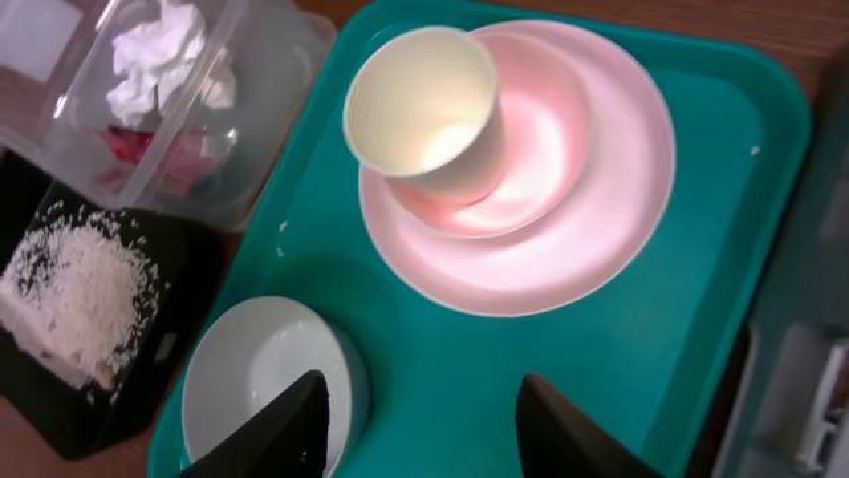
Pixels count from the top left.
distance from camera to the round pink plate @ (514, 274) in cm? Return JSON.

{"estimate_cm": 25.3}

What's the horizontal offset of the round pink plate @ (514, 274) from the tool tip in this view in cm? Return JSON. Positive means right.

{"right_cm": 5.4}

